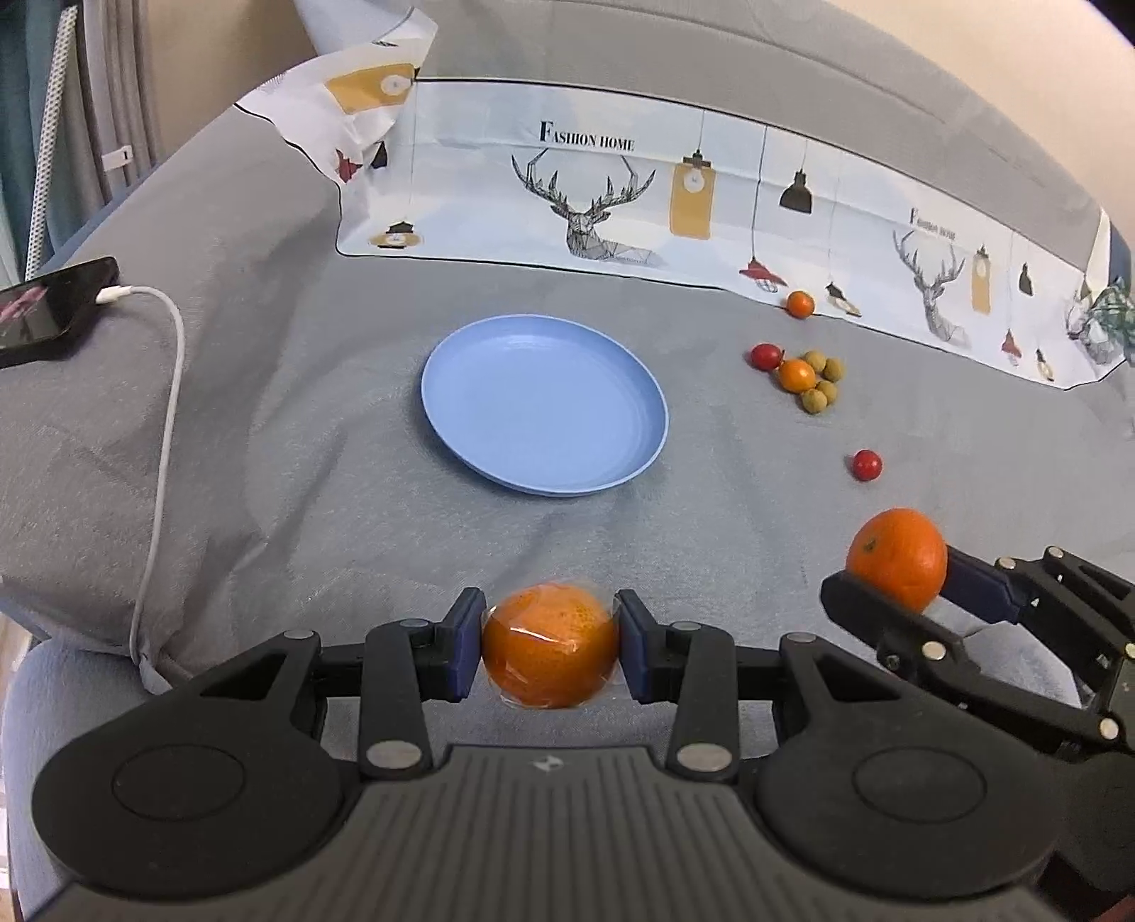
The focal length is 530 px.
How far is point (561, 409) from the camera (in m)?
0.427
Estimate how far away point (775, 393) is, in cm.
50.2
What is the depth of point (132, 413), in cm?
20.5
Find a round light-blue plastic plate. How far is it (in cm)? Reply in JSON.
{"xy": [545, 405], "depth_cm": 42.7}
